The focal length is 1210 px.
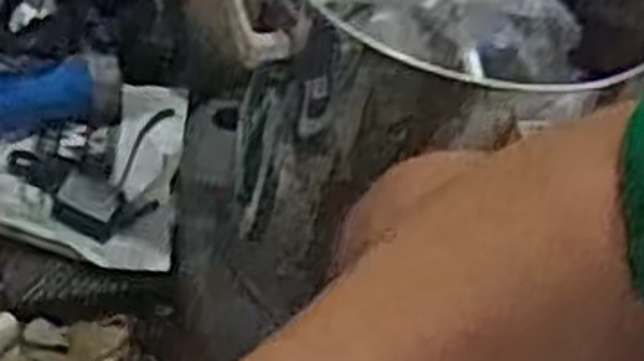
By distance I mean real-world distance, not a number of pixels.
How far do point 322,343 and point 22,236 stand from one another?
66.2 cm

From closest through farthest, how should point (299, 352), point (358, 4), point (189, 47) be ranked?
point (299, 352)
point (358, 4)
point (189, 47)

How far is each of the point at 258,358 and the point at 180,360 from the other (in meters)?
0.629

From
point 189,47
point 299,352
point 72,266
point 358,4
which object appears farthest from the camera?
point 189,47

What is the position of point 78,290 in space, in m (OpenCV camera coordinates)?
(-0.213, 0.097, 1.048)

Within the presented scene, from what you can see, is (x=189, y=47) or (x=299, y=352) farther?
(x=189, y=47)

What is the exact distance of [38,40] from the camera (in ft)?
3.726

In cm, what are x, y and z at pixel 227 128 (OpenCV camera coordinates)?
(-8.6, -4.7, 110.0)

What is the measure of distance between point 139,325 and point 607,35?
45.5 cm

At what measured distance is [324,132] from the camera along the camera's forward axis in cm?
116.4

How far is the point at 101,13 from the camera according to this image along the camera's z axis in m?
1.180

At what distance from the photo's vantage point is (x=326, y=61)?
1.145 m

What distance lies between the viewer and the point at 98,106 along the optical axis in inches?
43.67

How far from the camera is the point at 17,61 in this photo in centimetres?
110.4

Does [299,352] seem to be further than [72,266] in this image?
No

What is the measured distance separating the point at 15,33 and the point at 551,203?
2.602 ft

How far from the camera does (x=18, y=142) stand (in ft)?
3.547

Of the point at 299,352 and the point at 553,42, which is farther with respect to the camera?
the point at 553,42

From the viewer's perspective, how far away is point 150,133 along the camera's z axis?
1.108m

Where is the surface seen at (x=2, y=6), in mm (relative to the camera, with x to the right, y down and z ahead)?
(-305, -168, 1135)

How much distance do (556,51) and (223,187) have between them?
0.322 metres

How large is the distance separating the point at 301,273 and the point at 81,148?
9.26 inches

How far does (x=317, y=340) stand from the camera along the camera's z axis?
1.425ft
